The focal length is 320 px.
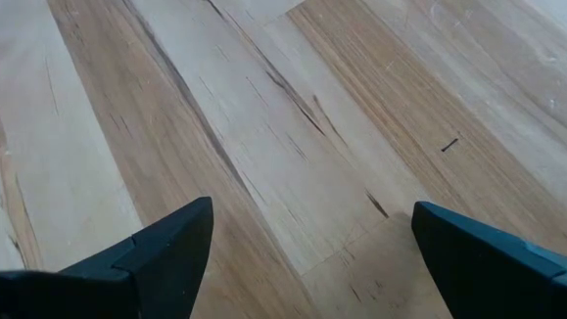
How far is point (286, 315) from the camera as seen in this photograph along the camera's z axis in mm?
110

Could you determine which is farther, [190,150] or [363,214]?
[190,150]

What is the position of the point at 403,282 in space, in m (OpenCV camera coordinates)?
(0.041, 0.042, 0.107)

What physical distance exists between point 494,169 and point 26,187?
0.19m

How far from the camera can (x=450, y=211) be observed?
0.10 meters

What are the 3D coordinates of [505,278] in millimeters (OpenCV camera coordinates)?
(50, 27, 69)

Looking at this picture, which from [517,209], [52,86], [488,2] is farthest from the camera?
[52,86]

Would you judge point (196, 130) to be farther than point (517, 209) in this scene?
Yes

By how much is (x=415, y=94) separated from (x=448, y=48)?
2.5 centimetres

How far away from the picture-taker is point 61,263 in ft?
0.43

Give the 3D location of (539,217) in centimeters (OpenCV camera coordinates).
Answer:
(8.6, 2.0, 10.5)

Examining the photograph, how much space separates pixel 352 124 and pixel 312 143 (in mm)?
17

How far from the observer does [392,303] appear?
0.10 meters

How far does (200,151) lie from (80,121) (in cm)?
6.3

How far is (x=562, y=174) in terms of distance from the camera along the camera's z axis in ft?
0.35

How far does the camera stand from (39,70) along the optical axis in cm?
16.5

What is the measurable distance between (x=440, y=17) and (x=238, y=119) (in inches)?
3.81

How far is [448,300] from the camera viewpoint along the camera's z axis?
8.9 cm

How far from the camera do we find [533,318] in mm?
63

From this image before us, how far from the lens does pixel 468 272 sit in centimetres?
8.1

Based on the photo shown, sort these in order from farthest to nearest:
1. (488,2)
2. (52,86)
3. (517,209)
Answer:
(52,86) > (488,2) > (517,209)

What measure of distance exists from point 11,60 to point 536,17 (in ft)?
0.82

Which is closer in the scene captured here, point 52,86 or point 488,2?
point 488,2
